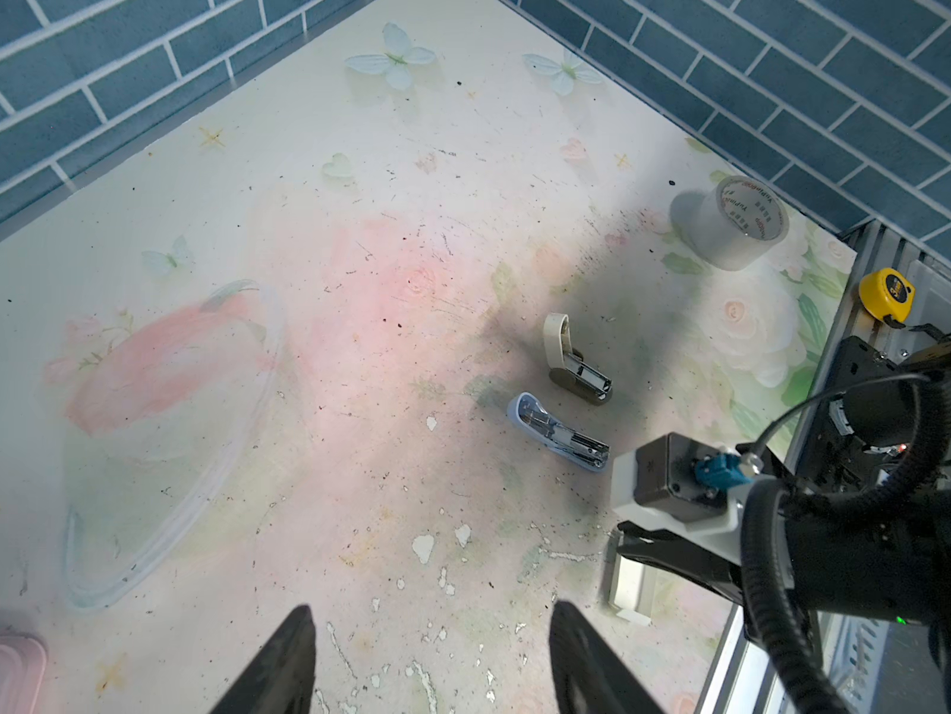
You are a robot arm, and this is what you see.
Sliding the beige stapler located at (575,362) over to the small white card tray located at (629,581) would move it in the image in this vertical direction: down.
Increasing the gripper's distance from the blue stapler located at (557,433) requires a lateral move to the left.
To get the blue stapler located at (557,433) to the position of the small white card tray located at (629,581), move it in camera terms 5 cm to the right, 11 cm down and 3 cm back.
